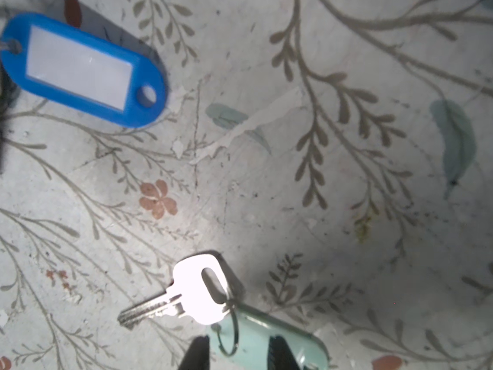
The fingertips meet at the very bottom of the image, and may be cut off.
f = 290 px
Query: Based on the wrist camera image, which vertical direction must the end effector shift to point directly at the blue-tagged key at x=84, y=69?
Result: Up, as the camera sees it.
Query: Give the depth of the mint-green tag at x=256, y=338 relative to the camera. (in cm)
Result: 11.4 cm.
Query: What depth would a depth sensor at the camera report for the blue-tagged key at x=84, y=69, in cm?
Result: Approximately 9.1 cm.
Query: Camera view: the blue-tagged key at x=84, y=69 left or right of the gripper?
Result: Hmm, left.
Query: Relative to the gripper, how far over to the left or right is the mint-green tag at x=256, y=338, in cm?
Result: About 0.8 cm to the right, I think.
